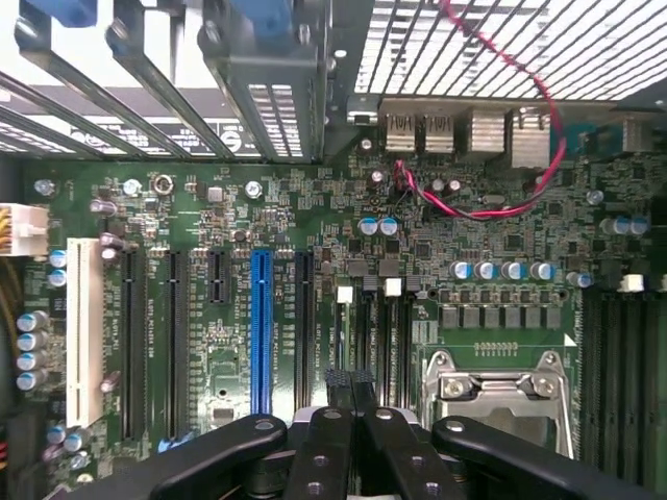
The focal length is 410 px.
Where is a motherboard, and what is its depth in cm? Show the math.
Location: (202, 291)
Endpoints: (48, 324), (582, 313)
Size in pixels = √((582 − 48)² + (324 − 313)²) = 534 px
True size ≈ 26.6 cm
Depth = focal length × true size / size in pixels = 410 × 26.6 / 534 = 20.4 cm
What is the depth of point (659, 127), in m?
0.206
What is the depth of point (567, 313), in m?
0.208
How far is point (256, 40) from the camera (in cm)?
9.1
